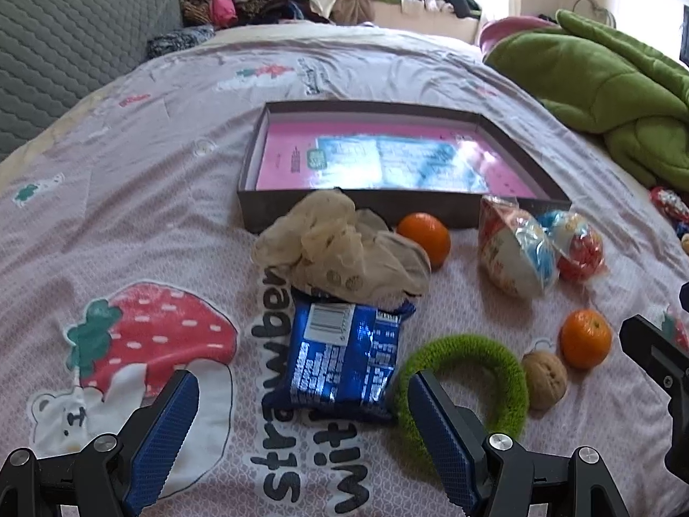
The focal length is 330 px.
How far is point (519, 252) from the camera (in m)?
0.165
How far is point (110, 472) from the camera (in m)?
0.062
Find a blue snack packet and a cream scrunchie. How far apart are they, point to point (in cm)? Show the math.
Blue snack packet: pixel (342, 356), depth ≈ 15.2 cm
Cream scrunchie: pixel (339, 249), depth ≈ 16.7 cm
Offset in the image plane ≈ 5.2 cm
Depth offset = 16.7 − 15.2 = 1.5 cm
Distance = √(offset in the image plane² + depth offset²) = √(5.2² + 1.5²) = 5.4 cm
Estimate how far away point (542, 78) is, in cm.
53.5
